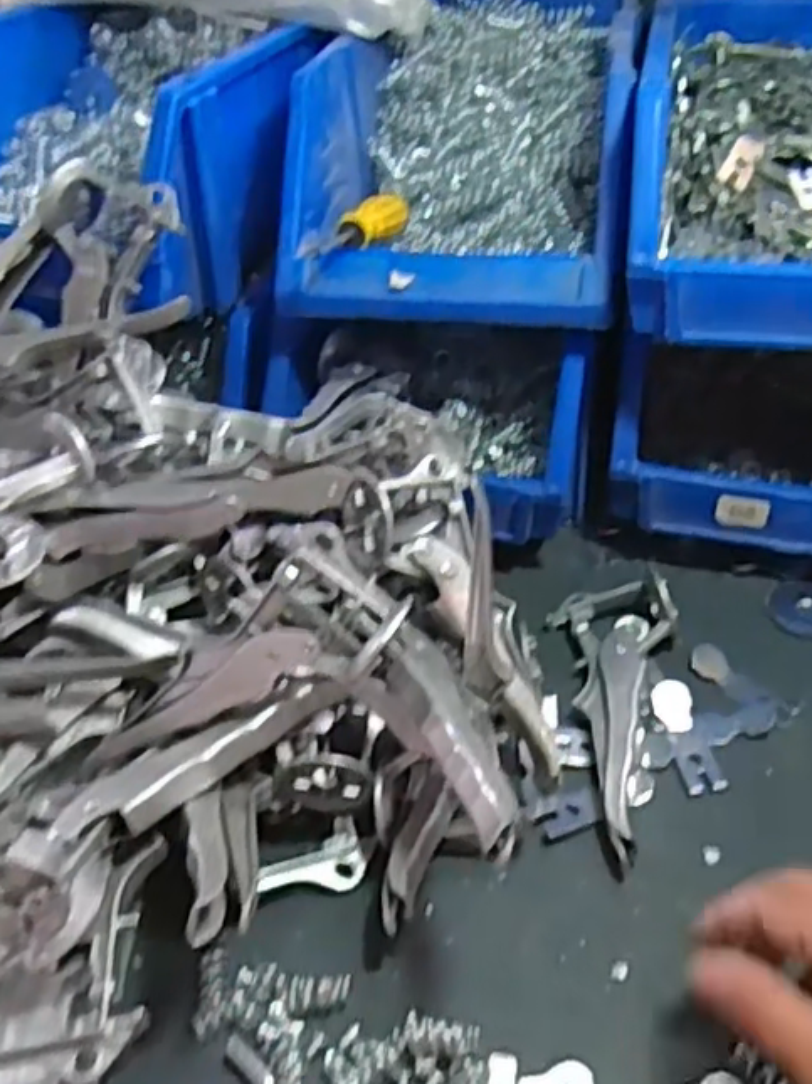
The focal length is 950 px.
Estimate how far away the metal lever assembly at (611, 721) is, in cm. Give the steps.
Edge pixels: (557, 608), (630, 866)
Physical size ≈ 14.5 cm
Size in pixels = √((630 − 557)² + (866 − 608)²) = 268 px
Depth = focal length × physical size ÷ size in pixels = 950 × 14.5 ÷ 268 = 51.4 cm
